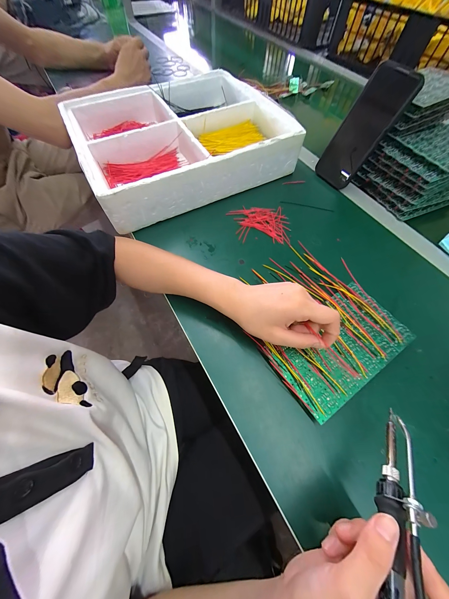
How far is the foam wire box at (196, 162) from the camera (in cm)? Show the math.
Endpoints: (89, 186), (288, 112)
Physical span ≈ 43.2 cm
Span in pixels = √((288 − 89)² + (186 − 112)²) = 212 px
Focal length ≈ 210 px
Depth = focal length × physical span / span in pixels = 210 × 43.2 / 212 = 42.8 cm
